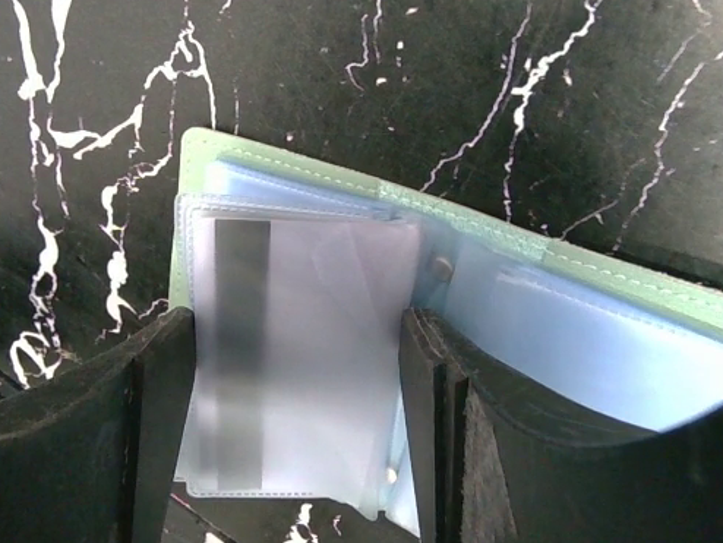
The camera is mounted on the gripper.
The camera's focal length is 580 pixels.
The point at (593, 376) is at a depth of 13.4 centimetres.
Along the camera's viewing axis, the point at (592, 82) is 11.8 centimetres out.
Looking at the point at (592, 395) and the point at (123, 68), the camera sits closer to the point at (592, 395).
